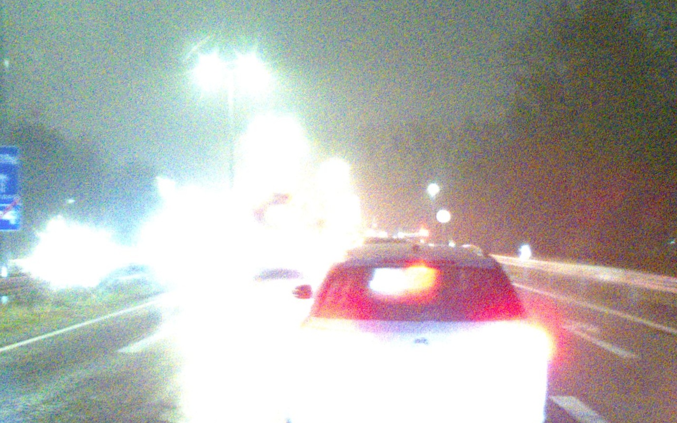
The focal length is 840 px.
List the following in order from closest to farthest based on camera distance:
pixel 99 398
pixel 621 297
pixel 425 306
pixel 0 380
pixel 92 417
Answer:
pixel 425 306, pixel 92 417, pixel 99 398, pixel 0 380, pixel 621 297

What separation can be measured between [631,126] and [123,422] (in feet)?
69.5

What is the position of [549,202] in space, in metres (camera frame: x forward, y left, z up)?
(46.44, -11.60, 0.48)

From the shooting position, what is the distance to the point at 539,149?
36741 millimetres

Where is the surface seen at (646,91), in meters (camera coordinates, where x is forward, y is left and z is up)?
(25.38, -9.26, 3.45)

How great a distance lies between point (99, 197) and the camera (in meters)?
16.2

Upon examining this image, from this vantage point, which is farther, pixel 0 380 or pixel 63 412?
pixel 0 380

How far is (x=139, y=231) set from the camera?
226ft

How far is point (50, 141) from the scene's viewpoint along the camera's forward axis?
52.7 ft

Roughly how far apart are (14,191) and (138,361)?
6943mm

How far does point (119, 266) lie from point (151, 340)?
10217mm

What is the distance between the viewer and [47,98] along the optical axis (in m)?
15.8

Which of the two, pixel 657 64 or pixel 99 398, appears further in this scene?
pixel 657 64

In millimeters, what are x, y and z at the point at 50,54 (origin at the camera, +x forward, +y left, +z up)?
(15693, 5307, 2751)

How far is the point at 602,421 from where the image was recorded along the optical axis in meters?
7.18

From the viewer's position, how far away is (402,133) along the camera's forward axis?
5.26m

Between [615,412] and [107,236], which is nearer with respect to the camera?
[615,412]

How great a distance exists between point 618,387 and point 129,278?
19.2m

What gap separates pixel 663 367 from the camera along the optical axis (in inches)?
397

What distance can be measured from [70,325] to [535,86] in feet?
122

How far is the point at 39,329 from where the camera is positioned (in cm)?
1386

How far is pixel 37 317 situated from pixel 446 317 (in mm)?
12102

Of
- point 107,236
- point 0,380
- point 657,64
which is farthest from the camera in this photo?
point 107,236
